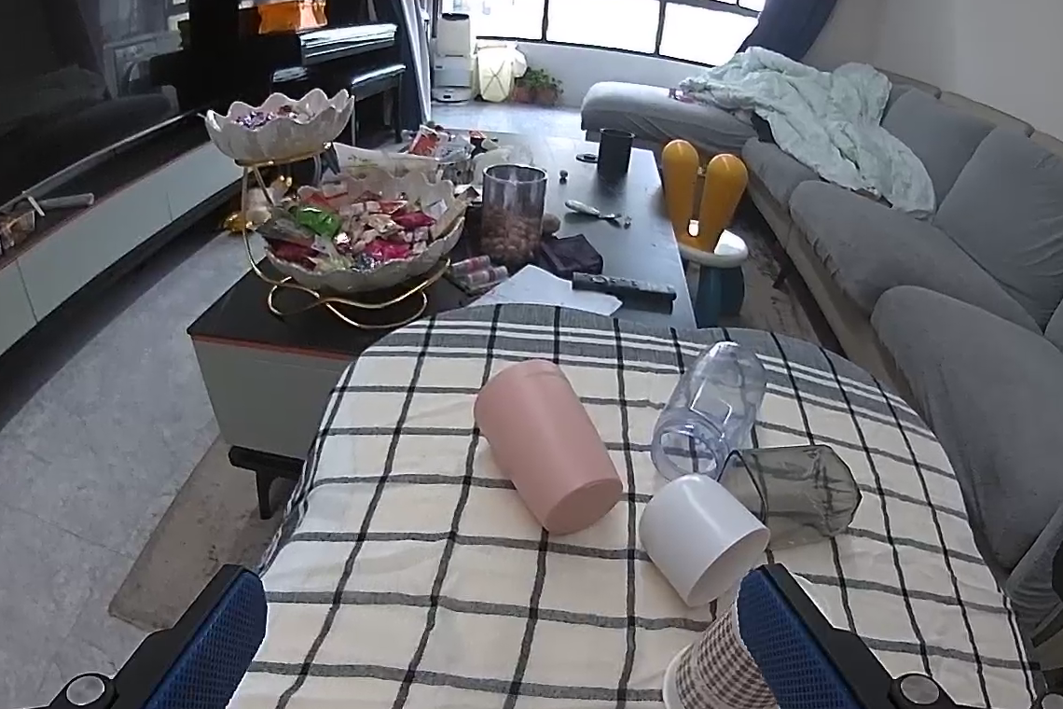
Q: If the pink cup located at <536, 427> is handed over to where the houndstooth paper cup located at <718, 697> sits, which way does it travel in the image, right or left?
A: right
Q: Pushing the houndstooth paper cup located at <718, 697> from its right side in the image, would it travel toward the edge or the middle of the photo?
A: the middle
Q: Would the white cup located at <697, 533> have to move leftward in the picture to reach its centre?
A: yes
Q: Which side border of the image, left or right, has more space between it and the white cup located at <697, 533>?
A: left
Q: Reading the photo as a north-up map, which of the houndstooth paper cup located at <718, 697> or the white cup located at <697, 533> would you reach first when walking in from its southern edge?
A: the houndstooth paper cup
